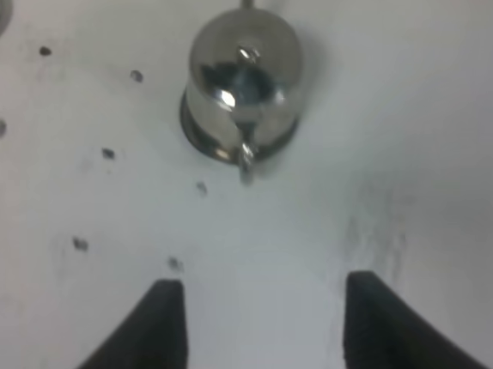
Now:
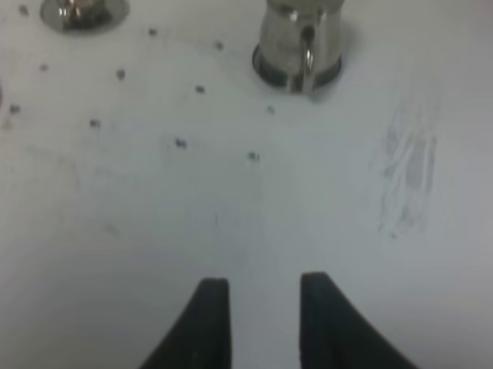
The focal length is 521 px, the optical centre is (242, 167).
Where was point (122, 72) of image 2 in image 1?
[2, 124]
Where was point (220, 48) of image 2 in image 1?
[138, 80]
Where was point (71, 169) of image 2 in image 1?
out of view
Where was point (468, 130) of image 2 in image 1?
[448, 223]
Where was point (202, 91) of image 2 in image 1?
[111, 156]
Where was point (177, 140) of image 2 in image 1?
[75, 239]
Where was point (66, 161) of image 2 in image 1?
out of view
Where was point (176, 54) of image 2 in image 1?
[77, 91]
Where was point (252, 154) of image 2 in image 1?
[173, 262]
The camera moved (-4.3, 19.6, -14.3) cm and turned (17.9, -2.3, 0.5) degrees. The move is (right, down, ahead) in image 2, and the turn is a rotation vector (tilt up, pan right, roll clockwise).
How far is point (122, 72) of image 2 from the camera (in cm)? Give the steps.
Same point in image 1: (2, 124)
Lens distortion: small
With the camera's turn undone = (2, 124) rotated by (-17.9, 2.3, -0.5) degrees = (22, 290)
Shift in y = 290 - 72 = 218 px
Pixels from centre = 290 - 167 = 123 px
Depth = (focal length · move down - pixels from centre · move ahead) / shift = (521 · 19.6 - 123 · (-14.3)) / 218 = (10211.6 - (-1758.9)) / 218 = 11970.5 / 218 = 54.9 cm
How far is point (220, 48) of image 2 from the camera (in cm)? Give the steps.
Same point in image 1: (138, 80)
Lens distortion: small
With the camera's turn undone = (138, 80) rotated by (-17.9, 2.3, -0.5) degrees = (160, 245)
Shift in y = 245 - 48 = 197 px
Pixels from centre = 245 - 167 = 78 px
Depth = (focal length · move down - pixels from centre · move ahead) / shift = (521 · 19.6 - 78 · (-14.3)) / 197 = (10211.6 - (-1115.4)) / 197 = 11327 / 197 = 57.5 cm
